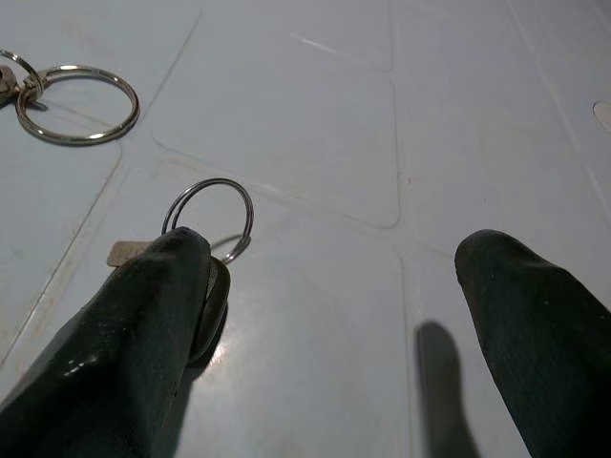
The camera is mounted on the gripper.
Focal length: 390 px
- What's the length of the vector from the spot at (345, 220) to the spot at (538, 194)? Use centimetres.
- about 11.6 centimeters
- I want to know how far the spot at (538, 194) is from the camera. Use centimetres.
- about 20.0 centimeters
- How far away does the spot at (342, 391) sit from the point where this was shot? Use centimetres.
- about 11.6 centimeters
